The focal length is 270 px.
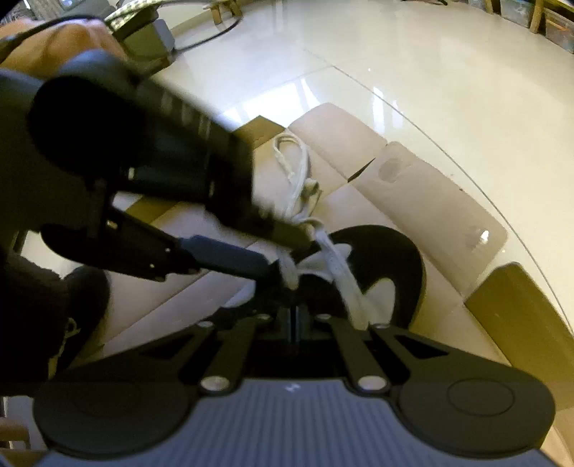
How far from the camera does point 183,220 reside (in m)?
0.298

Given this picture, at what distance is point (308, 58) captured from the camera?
0.481 metres

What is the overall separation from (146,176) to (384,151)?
0.222m

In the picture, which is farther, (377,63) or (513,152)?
(377,63)

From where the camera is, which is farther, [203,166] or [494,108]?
[494,108]

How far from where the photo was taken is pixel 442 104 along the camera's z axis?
302 mm

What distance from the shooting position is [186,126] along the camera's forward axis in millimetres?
78

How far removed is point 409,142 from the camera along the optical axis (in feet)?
0.912

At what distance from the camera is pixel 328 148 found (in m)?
0.288

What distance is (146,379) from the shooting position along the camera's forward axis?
0.052 metres

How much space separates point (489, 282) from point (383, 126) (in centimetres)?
24.5

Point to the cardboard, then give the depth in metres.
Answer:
[431, 187], 0.207 metres

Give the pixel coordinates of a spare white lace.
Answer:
[294,169]

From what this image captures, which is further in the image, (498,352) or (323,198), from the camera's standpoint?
(323,198)

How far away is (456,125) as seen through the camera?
0.275 m

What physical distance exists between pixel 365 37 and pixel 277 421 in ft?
2.375

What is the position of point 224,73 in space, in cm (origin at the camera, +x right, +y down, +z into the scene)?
(-18.2, -42.7, 56.7)

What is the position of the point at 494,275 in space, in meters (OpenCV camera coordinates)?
(0.115, 0.020, 0.123)

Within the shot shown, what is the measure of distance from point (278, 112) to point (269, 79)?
152 millimetres
